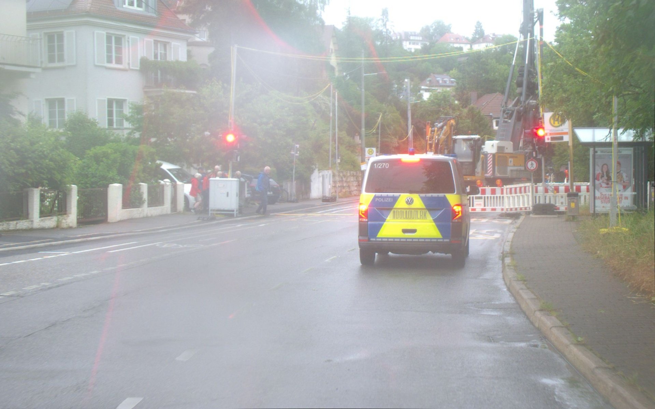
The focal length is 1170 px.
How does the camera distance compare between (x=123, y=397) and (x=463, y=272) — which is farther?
(x=463, y=272)

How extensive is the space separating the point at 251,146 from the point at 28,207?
13233 mm

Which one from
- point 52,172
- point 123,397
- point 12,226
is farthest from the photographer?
point 52,172

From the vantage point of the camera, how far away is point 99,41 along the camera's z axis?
53154mm

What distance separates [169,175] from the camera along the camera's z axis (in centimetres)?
4054

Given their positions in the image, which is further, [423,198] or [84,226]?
[84,226]

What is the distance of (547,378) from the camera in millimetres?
9109

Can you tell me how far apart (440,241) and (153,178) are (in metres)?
21.1

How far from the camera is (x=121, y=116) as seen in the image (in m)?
55.2

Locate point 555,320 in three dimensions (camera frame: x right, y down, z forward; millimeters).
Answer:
(2297, 1190, 11649)

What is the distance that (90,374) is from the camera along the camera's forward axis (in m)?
9.18

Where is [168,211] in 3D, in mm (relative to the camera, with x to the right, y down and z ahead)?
(-5307, 386, 39517)

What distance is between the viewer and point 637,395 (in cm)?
758

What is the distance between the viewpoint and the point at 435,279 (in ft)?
58.0

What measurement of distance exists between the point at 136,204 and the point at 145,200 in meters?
0.44

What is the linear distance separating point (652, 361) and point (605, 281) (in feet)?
21.2

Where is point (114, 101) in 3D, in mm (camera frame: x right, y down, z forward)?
(-9762, -4553, 54098)

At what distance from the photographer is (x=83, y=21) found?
52992mm

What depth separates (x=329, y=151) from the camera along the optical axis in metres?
73.6

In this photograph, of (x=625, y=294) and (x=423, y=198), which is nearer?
(x=625, y=294)

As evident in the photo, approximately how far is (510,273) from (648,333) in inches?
346

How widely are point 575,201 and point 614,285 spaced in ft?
86.2

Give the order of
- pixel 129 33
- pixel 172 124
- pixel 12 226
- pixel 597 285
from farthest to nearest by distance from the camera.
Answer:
1. pixel 129 33
2. pixel 172 124
3. pixel 12 226
4. pixel 597 285
